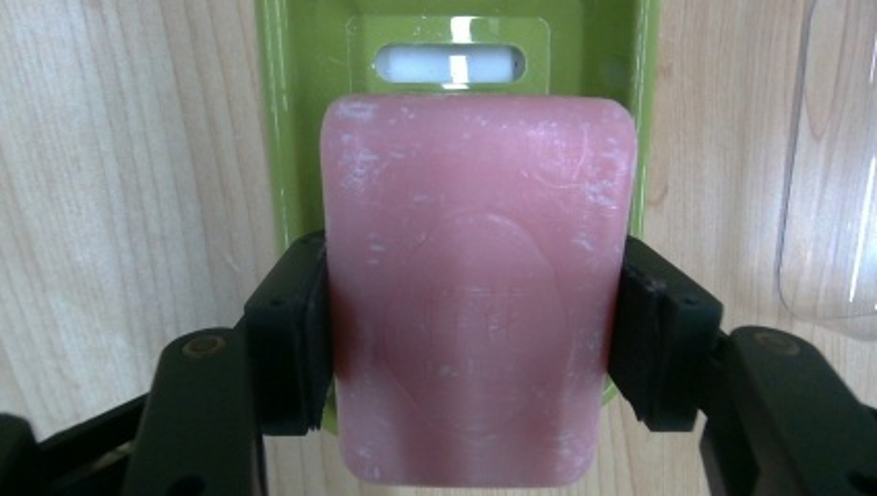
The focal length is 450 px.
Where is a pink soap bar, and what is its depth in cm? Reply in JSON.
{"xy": [476, 182], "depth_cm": 5.8}
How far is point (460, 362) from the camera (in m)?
0.06
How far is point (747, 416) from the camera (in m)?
0.06
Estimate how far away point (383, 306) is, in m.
0.06
